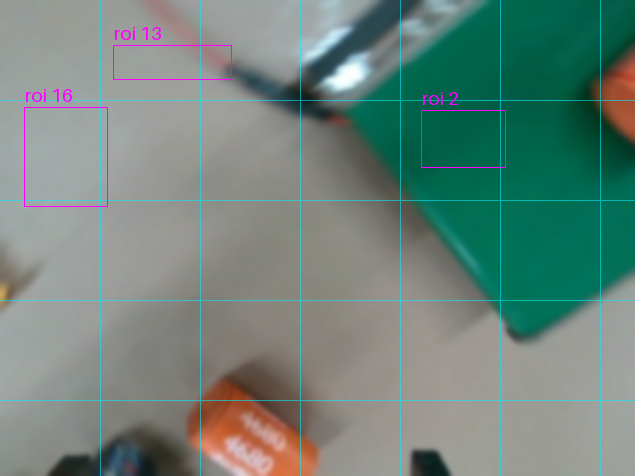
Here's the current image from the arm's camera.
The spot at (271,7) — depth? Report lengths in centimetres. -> Around 27.9 cm
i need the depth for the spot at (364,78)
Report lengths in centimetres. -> Around 23.3 cm
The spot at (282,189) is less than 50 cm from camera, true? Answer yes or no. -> Yes
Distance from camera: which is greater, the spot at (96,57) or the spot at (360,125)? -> The spot at (96,57)
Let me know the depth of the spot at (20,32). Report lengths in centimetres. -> Around 27.2 cm
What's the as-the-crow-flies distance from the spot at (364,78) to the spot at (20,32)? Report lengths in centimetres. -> Around 18.2 cm
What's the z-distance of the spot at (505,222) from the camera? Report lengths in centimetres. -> Around 25.7 cm
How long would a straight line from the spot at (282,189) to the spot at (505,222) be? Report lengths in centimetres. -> Around 12.3 cm
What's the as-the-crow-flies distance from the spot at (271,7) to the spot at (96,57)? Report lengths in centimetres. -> Around 9.5 cm
